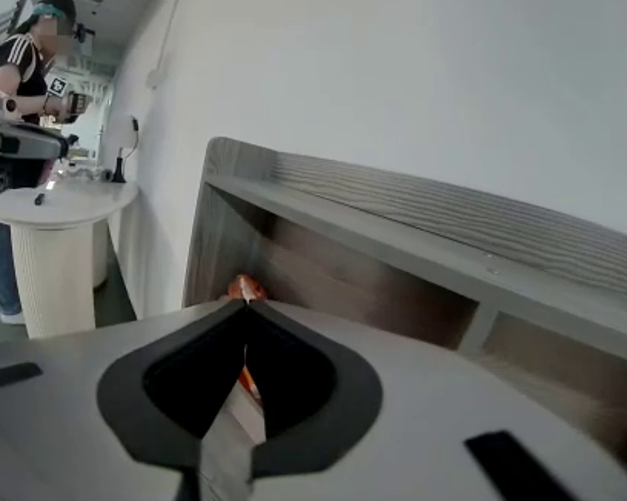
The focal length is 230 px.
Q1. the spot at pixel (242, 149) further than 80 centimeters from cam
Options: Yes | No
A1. No

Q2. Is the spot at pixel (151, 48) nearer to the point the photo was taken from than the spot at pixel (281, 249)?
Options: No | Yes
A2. No

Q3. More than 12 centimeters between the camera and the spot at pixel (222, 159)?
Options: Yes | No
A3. Yes

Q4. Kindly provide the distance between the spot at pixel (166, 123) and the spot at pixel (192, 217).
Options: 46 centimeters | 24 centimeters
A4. 46 centimeters

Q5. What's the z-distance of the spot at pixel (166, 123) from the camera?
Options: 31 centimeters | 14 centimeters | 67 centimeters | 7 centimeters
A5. 67 centimeters

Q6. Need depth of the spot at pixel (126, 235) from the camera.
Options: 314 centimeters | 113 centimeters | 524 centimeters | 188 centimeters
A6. 113 centimeters

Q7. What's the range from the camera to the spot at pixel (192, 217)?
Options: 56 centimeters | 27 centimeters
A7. 56 centimeters

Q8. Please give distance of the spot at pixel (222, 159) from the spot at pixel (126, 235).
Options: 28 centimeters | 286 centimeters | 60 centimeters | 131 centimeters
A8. 131 centimeters

